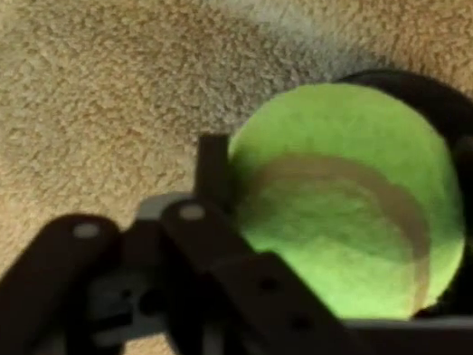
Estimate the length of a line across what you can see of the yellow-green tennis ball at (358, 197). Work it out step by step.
Actual span ≈ 5.9 cm
Endpoints: (255, 113), (453, 276)
Span in pixels = √((453 − 255)² + (276 − 113)²) = 256 px
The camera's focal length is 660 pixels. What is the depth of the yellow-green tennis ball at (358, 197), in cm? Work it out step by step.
Depth = focal length × actual span ÷ span in pixels = 660 × 5.9 ÷ 256 = 15.2 cm
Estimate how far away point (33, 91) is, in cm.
23.5
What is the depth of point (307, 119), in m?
0.155
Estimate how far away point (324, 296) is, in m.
0.145
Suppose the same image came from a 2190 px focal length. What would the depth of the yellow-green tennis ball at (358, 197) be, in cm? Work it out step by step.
Depth = focal length × actual span ÷ span in pixels = 2190 × 5.9 ÷ 256 = 50.5 cm
